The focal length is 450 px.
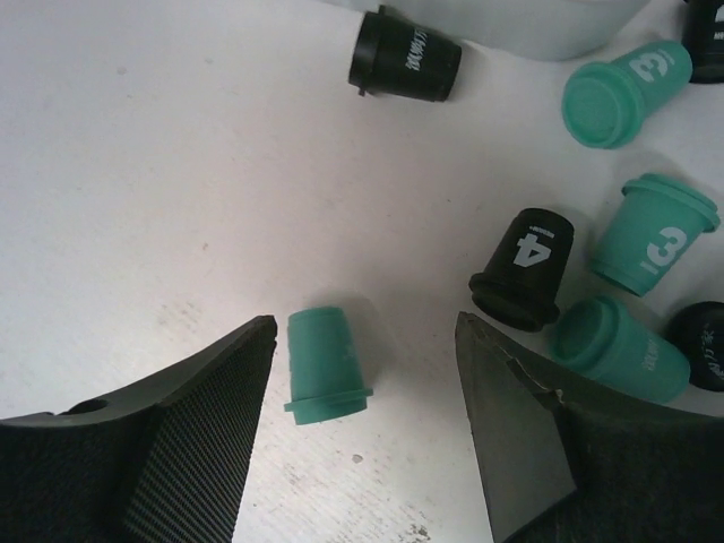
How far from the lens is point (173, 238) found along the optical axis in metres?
0.212

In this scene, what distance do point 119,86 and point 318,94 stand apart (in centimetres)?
10.2

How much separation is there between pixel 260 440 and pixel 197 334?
2.25 inches

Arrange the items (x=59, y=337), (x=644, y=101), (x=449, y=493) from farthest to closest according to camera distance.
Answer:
(x=59, y=337) > (x=449, y=493) > (x=644, y=101)

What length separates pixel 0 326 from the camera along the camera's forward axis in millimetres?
217

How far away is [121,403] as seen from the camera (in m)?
0.077

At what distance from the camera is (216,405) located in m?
0.096

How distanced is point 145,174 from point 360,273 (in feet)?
0.383

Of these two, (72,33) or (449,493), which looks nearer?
(449,493)

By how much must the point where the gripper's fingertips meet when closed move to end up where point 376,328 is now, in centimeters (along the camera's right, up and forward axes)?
(1.1, -0.6, 5.2)

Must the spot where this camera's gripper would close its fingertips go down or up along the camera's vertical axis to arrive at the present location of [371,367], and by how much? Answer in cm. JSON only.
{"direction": "down", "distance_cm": 2.4}

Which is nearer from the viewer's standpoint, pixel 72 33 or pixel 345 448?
pixel 345 448

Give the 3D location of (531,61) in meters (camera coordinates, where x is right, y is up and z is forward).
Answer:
(0.077, 0.099, 0.204)

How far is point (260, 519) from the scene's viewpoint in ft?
0.652

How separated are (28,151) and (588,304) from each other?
27.4 centimetres

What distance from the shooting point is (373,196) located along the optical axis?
206 mm

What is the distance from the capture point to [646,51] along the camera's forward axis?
176 millimetres

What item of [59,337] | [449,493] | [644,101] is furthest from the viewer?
[59,337]

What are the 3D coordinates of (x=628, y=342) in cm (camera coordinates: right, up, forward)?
(9.7, -2.5, 16.2)

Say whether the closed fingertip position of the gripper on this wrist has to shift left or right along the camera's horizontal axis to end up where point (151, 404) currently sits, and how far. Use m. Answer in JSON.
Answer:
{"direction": "left", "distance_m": 0.031}

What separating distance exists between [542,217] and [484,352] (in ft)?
0.278

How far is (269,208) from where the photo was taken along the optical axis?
20.9cm

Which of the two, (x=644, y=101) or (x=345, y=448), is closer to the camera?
(x=644, y=101)

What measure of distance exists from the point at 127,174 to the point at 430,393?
0.588ft

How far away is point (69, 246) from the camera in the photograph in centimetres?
21.7

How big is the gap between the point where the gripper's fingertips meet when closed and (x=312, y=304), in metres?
0.059

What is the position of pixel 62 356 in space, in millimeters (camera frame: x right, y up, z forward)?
(-147, -40, 213)
